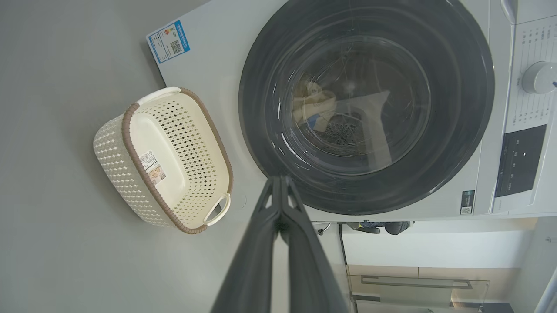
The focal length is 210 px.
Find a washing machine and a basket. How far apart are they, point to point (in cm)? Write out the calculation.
Washing machine: at (380, 98), depth ≈ 44.1 cm
Basket: at (157, 146), depth ≈ 51.6 cm
Gap across the image ≈ 52.2 cm
Depth gap = 51.6 - 44.1 = 7.5 cm
Distance = √(gap across the image² + depth gap²) = √(52.2² + 7.5²) = 52.7 cm
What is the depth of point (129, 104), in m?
0.47
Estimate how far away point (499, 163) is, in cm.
39.6
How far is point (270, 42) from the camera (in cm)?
40.1
